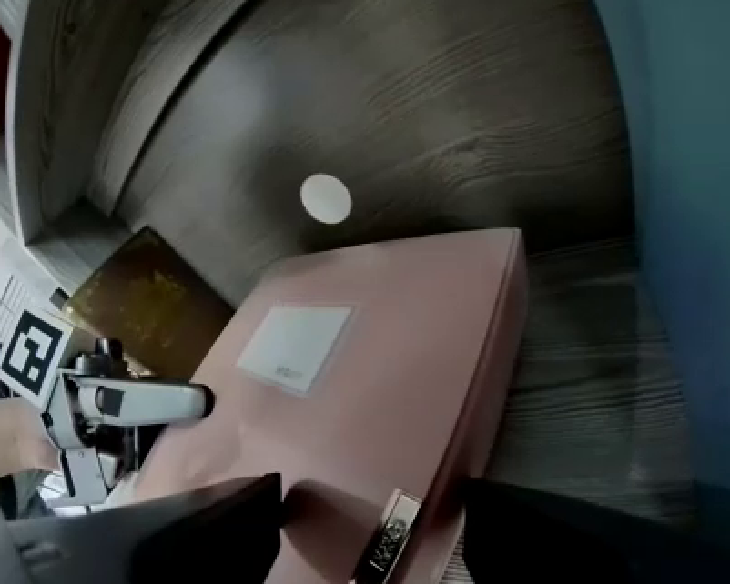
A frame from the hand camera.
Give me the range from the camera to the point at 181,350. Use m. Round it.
Approximately 0.34m.
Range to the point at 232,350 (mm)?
Approximately 166mm.
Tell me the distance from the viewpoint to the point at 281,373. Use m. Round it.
Approximately 0.13m.
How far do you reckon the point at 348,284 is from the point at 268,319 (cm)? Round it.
Approximately 6cm.
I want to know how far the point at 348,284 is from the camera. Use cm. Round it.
Approximately 15cm.
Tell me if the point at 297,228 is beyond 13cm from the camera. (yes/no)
Yes.
